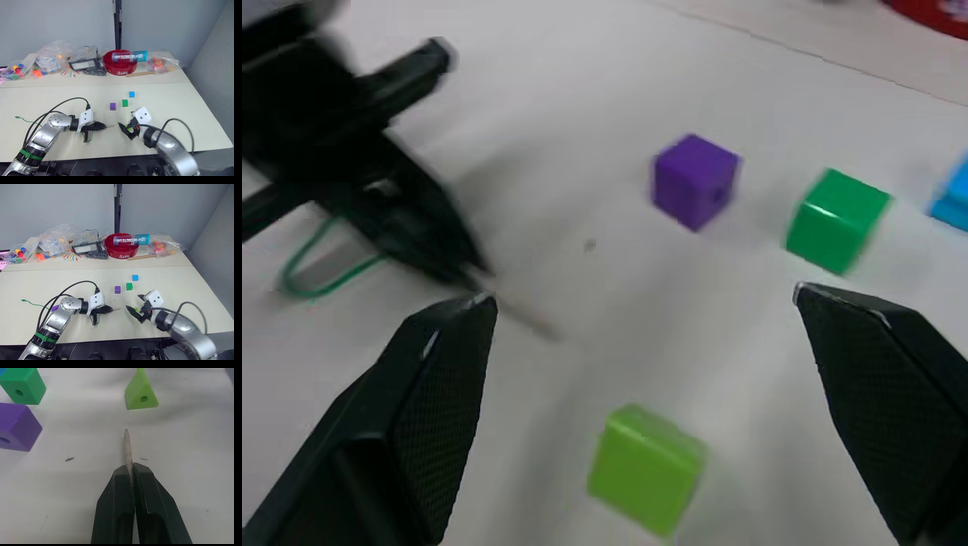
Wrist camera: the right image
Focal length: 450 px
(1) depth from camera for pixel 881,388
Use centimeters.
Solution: Around 7.2 cm.
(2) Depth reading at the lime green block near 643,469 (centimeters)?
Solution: Around 12.6 cm.
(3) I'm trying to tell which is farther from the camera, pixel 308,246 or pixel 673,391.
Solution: Pixel 308,246.
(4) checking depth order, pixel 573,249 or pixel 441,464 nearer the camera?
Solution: Pixel 441,464.
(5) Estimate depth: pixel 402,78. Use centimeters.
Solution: Around 16.3 cm.
